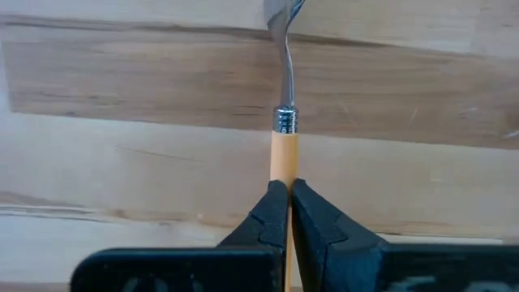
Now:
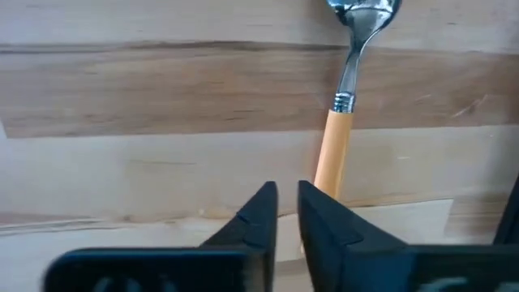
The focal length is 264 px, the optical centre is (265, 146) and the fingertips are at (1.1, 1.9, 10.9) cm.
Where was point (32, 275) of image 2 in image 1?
[31, 262]
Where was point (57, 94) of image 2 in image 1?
[63, 71]
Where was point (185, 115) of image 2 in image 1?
[191, 106]
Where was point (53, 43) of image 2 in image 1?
[66, 18]
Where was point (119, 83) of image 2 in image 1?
[126, 65]
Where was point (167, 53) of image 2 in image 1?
[180, 36]
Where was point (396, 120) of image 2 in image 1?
[432, 134]
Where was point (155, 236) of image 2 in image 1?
[149, 236]
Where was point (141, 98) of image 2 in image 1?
[148, 83]
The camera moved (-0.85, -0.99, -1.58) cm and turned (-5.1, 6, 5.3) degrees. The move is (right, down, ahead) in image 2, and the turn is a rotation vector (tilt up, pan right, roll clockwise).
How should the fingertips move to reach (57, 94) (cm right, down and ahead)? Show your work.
In image 1: (63, 71)
Lens distortion: small
With the camera's turn undone = (63, 71) rotated by (5.1, -6, -5.3) degrees = (0, 59)
Parallax in x = 0 − 57 = -57 px
Pixels from centre = 0 − 265 = -265 px
Depth = (focal length × move right − pixels from centre × move ahead) ÷ parallax = (264 × (-0.85) − (-265) × (-1.58)) ÷ (-57) = (-224.4 − 418.7) ÷ (-57) = -643.1 ÷ (-57) = 11.3 cm
Right of the camera = (x − centre x) × depth ÷ focal length = (57 − 265) × 11.3 ÷ 264 = -8.9 cm
Down from the camera = (y − centre y) × depth ÷ focal length = (94 − 146) × 11.3 ÷ 264 = -2.2 cm
From the fingertips = (right, down, depth) − fingertips = (-8.9, -2.2, 11.3) − (1.1, 1.9, 10.9) = (-10.0, -4.1, 0.4) cm
Would closing now pinch that exact spot? no
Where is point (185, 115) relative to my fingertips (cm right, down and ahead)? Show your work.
In image 1: (191, 106)
Lens distortion: small
With the camera's turn undone = (191, 106) rotated by (5.1, -6, -5.3) degrees = (154, 88)
Parallax in x = 154 − 185 = -31 px
Pixels from centre = 154 − 265 = -111 px
Depth = (focal length × move right − pixels from centre × move ahead) ÷ parallax = (264 × (-0.85) − (-111) × (-1.58)) ÷ (-31) = (-224.4 − 175.38) ÷ (-31) = -399.78 ÷ (-31) = 12.9 cm
Right of the camera = (x − centre x) × depth ÷ focal length = (185 − 265) × 12.9 ÷ 264 = -3.9 cm
Down from the camera = (y − centre y) × depth ÷ focal length = (115 − 146) × 12.9 ÷ 264 = -1.5 cm
From the fingertips = (right, down, depth) − fingertips = (-3.9, -1.5, 12.9) − (1.1, 1.9, 10.9) = (-5.0, -3.4, 2.0) cm
Would closing now pinch that exact spot? no
